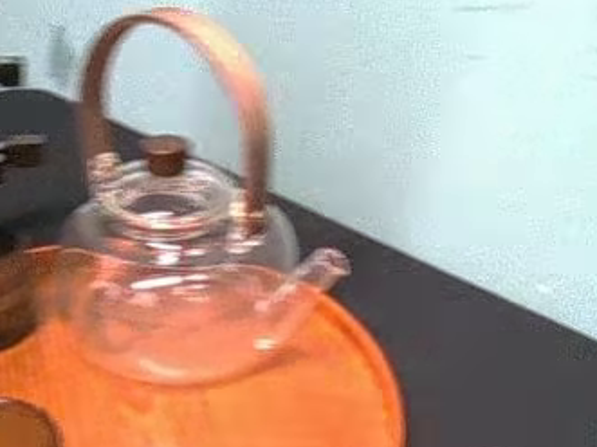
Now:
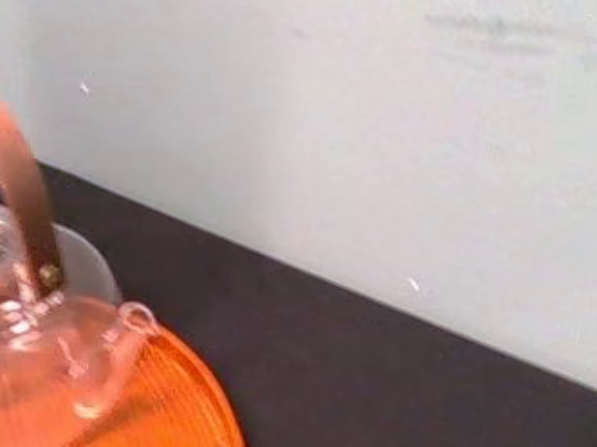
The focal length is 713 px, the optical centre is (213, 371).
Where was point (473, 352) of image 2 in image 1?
[596, 352]
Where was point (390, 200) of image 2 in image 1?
[535, 209]
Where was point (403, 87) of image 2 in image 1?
[565, 107]
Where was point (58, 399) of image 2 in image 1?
[241, 328]
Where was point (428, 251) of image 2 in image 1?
[564, 258]
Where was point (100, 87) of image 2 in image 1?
[268, 91]
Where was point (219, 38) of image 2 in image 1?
[395, 55]
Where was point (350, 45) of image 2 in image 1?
[521, 68]
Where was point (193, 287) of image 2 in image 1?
hidden
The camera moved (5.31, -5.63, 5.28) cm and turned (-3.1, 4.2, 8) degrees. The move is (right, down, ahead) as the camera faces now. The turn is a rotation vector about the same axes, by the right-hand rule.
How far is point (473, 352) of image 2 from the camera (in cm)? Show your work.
In image 1: (596, 352)
Lens distortion: small
With the camera's turn undone = (596, 352) rotated by (3.1, -4.2, -8) degrees = (524, 267)
Parallax in y = 267 − 352 = -85 px
Pixels from centre = 267 − 371 = -104 px
Depth = (focal length × move down − pixels from centre × move ahead) ÷ parallax = (713 × (-5.63) − (-104) × 5.28) ÷ (-85) = (-4014.19 − (-549.12)) ÷ (-85) = -3465.07 ÷ (-85) = 40.8 cm
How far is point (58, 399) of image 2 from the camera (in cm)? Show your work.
In image 1: (241, 328)
Lens distortion: small
With the camera's turn undone = (241, 328) rotated by (3.1, -4.2, -8) degrees = (180, 289)
Parallax in x = 180 − 58 = 122 px
Pixels from centre = 180 − 213 = -33 px
Depth = (focal length × move right − pixels from centre × move ahead) ÷ parallax = (713 × 5.31 − (-33) × 5.28) ÷ 122 = (3786.03 − (-174.24)) ÷ 122 = 3960.27 ÷ 122 = 32.5 cm
